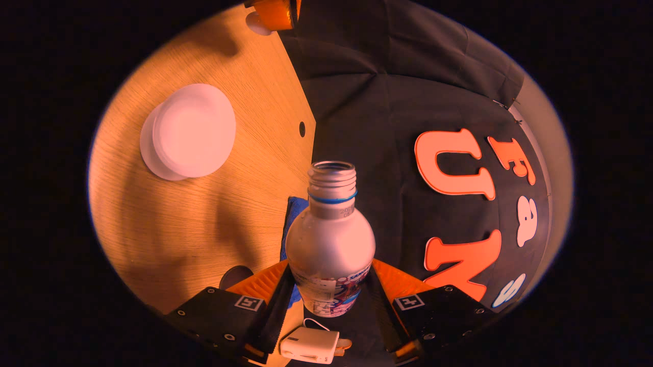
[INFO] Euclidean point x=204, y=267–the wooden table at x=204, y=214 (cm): 8.5
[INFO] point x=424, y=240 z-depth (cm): 36.5
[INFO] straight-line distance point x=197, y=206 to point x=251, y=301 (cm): 16.9
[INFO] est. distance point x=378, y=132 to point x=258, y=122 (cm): 39.9
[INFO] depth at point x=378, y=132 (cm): 52.3
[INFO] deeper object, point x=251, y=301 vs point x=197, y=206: point x=197, y=206
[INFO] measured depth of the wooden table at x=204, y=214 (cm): 17.2
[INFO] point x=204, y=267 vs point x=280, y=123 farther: point x=280, y=123
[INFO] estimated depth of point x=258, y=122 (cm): 29.2
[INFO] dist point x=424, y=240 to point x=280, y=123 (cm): 51.8
